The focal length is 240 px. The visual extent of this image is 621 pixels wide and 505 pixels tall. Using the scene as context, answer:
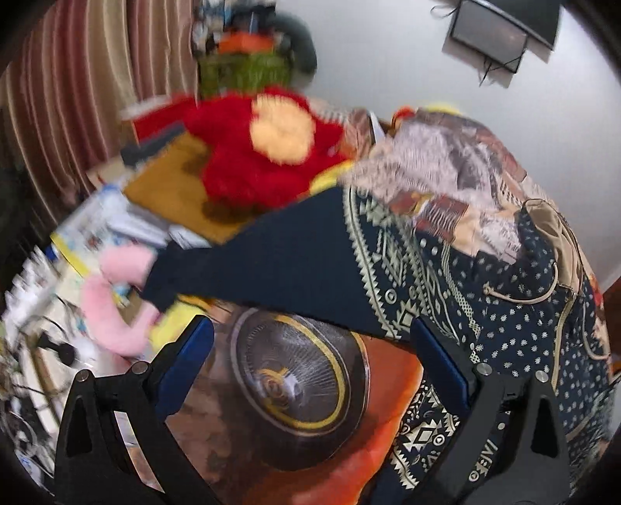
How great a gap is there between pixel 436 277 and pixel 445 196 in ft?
0.582

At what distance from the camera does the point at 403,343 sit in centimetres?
17.0

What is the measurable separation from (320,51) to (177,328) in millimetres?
1576

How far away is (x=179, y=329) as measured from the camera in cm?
14.5

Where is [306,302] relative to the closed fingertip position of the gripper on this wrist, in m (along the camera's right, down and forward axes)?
(-0.003, 0.000, 0.026)

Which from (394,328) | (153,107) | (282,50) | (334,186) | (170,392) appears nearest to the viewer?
(170,392)

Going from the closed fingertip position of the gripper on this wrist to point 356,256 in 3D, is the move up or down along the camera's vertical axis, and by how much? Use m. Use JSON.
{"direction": "up", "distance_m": 0.030}

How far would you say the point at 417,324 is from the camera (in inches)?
3.88

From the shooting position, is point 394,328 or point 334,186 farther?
point 334,186

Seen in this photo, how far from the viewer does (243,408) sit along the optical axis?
11.5 cm

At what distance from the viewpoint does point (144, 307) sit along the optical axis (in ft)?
0.911

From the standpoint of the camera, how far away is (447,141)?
439 mm

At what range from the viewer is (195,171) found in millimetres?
382

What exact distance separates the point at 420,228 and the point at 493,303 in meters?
0.156

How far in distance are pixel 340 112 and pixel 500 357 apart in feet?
2.784

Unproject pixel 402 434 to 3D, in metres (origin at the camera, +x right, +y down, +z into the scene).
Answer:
(0.079, 0.160, 0.150)

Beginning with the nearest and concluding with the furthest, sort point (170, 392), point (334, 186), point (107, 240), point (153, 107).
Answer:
point (170, 392) → point (334, 186) → point (107, 240) → point (153, 107)

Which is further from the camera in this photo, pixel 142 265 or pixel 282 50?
pixel 282 50

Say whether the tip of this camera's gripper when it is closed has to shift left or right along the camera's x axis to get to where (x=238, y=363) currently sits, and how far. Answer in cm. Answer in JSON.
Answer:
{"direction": "left", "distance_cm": 4.5}

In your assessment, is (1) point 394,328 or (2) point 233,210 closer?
(1) point 394,328

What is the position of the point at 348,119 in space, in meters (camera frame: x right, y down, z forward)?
(0.131, -0.460, 0.745)

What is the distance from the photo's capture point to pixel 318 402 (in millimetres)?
127

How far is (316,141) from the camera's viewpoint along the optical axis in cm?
38.1

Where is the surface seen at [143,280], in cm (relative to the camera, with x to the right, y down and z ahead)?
(-26.3, 4.8, 30.5)

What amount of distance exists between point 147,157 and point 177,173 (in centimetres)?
37.8

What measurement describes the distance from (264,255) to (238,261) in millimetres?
22

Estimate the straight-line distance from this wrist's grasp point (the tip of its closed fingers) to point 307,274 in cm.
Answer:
4.3
